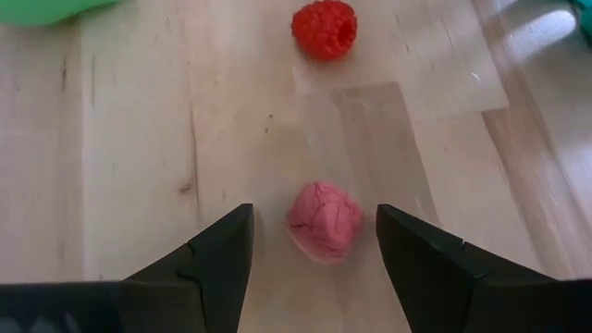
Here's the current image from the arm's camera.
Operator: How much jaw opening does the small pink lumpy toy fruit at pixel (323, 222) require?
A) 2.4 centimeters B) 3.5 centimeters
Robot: A
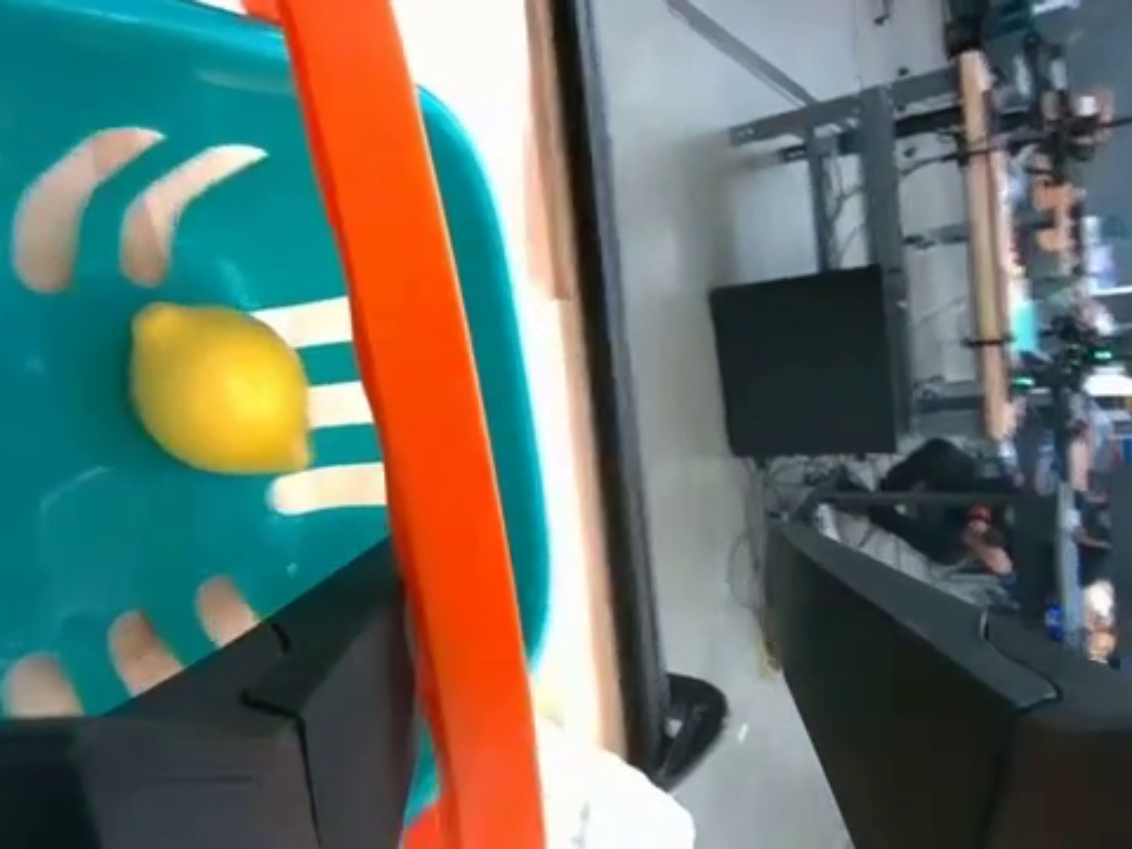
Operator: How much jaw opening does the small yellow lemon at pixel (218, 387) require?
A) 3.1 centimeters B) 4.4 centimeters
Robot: B
